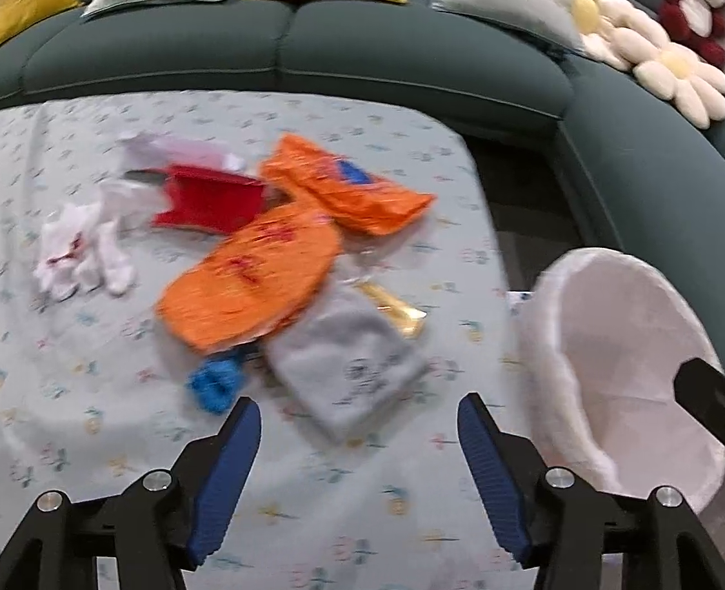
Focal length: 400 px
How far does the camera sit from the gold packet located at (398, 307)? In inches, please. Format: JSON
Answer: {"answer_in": 10.7}
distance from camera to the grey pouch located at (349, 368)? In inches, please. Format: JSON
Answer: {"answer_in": 9.3}
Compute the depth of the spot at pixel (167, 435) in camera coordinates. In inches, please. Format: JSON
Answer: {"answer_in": 8.3}
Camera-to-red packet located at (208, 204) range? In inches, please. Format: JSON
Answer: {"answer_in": 11.8}
